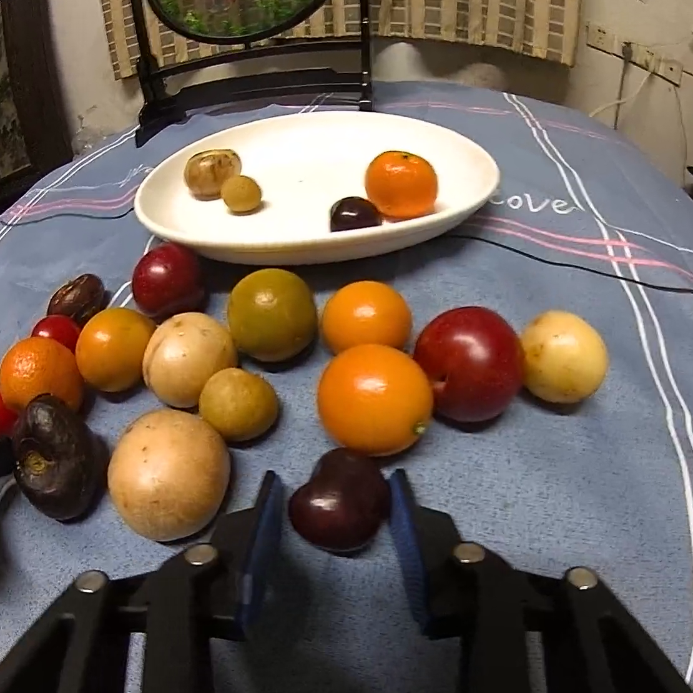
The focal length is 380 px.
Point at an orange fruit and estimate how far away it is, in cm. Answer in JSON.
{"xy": [374, 395], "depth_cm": 11.7}
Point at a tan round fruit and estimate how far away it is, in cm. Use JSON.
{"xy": [170, 466], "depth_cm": 10.7}
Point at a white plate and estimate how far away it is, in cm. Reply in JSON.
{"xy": [308, 161], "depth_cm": 28.9}
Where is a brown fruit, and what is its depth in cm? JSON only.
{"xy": [79, 299], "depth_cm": 18.2}
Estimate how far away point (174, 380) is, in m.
0.139
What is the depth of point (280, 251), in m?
0.168
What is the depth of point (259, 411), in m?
0.133
